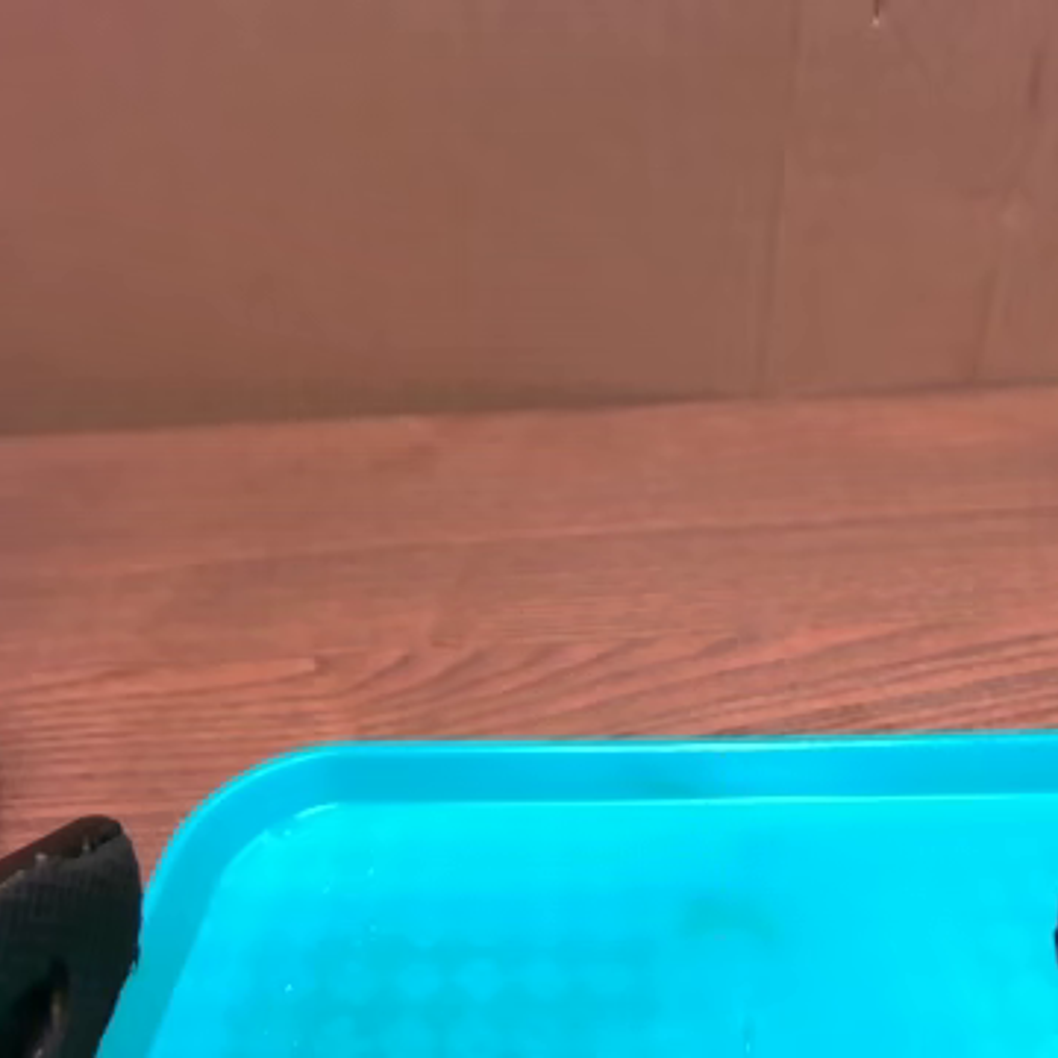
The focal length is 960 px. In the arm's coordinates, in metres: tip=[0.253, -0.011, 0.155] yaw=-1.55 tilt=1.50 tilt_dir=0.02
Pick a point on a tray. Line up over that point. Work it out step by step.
Tray: at (777, 897)
Spot straight below the gripper: below the image
Error right in the image ~ 0.053 m
Error up in the image ~ 0.133 m
Image right, in the arm's axes = (cos(yaw), sin(yaw)) = (cos(-1.55), sin(-1.55)) = (0.021, -1.000)
Image up, in the arm's axes = (-sin(yaw), cos(yaw)) = (1.000, 0.021)
Move = error right * image right + error up * image up = 0.053 * (0.021, -1.000) + 0.133 * (1.000, 0.021) = (0.134, -0.050) m
Goal = tip + move = (0.253, -0.011) + (0.134, -0.050) = (0.387, -0.061) m
Length of the move = sqrt(0.134**2 + (-0.050)**2) = 0.143 m
Lined up already (within 0.02 m)? 0.143 >= 0.02, so no
